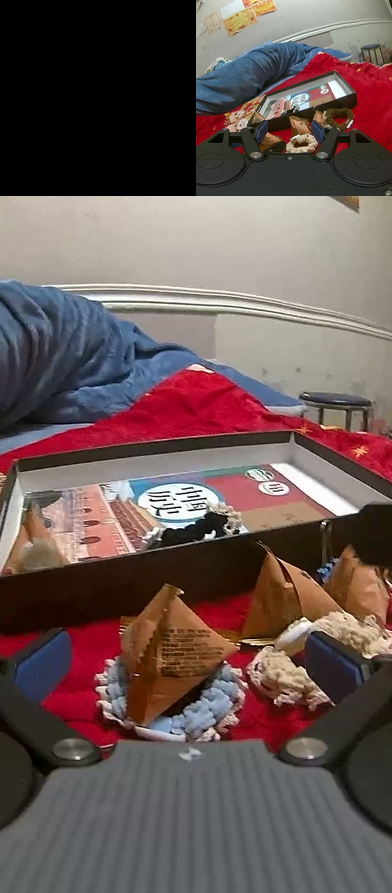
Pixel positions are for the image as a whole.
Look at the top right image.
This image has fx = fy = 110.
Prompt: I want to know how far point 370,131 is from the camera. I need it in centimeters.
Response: 17.4

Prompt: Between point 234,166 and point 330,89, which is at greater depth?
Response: point 330,89

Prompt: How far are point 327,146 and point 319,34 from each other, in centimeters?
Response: 143.7

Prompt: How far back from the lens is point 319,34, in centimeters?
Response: 121.4

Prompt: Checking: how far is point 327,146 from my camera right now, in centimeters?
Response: 6.6

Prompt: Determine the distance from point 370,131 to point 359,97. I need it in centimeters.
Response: 12.8

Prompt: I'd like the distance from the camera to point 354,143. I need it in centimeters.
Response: 6.4

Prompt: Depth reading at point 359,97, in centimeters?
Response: 27.9

